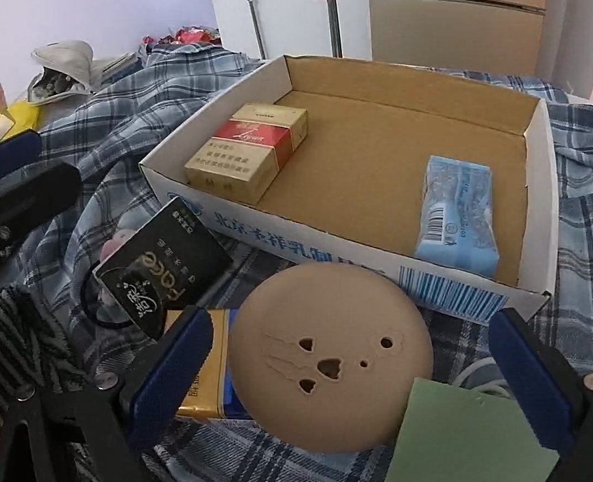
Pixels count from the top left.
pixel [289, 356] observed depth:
12.1 cm
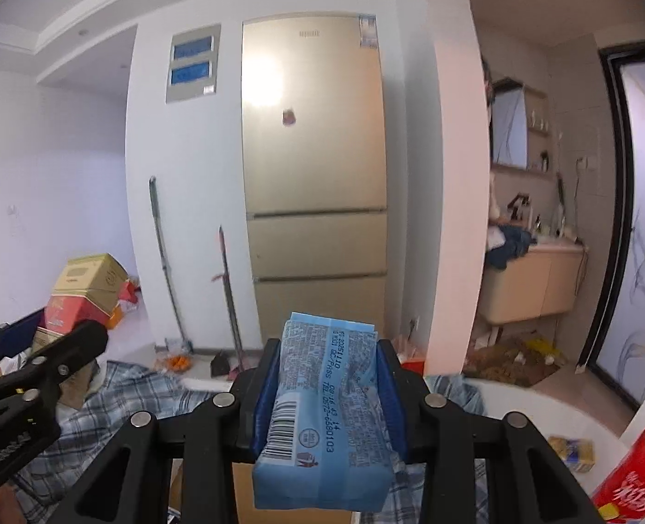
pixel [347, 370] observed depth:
10.0 cm
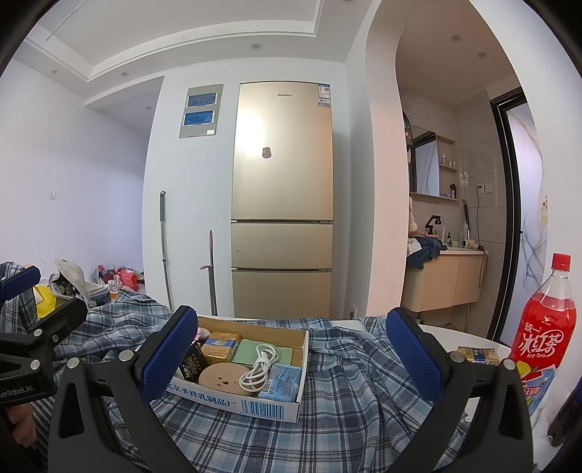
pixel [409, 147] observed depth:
126.8 cm
